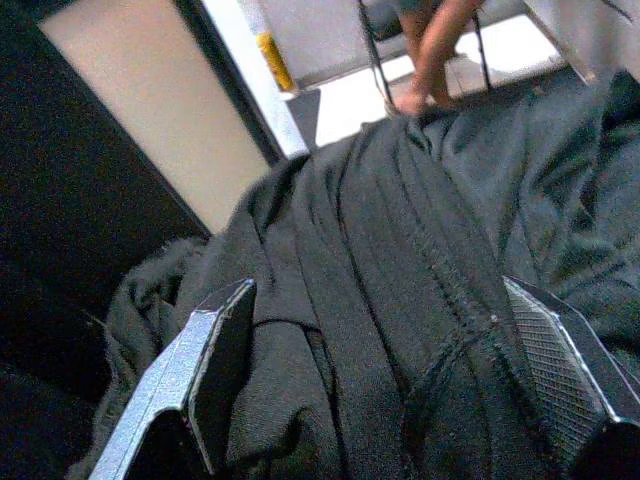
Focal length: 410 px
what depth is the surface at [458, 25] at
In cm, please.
Maybe 95.5 cm.
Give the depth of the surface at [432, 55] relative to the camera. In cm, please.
That's 98.9 cm.
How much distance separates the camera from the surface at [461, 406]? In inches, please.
It's 3.4 in away.
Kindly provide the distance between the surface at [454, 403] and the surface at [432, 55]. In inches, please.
approx 41.3 in
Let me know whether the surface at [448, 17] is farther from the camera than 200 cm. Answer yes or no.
No.
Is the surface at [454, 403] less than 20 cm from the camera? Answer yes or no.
Yes.
